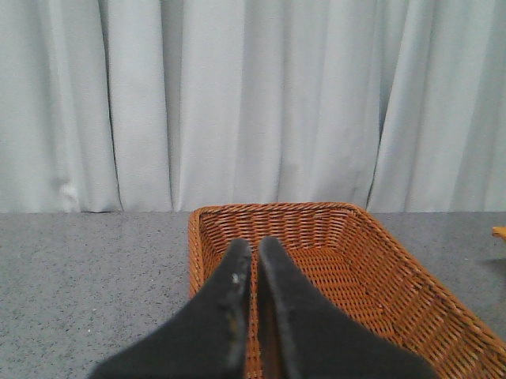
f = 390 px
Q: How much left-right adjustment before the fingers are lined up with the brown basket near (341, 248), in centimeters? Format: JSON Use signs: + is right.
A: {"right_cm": 12.6}
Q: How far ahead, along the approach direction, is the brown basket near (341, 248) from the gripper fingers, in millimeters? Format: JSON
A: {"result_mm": 365}
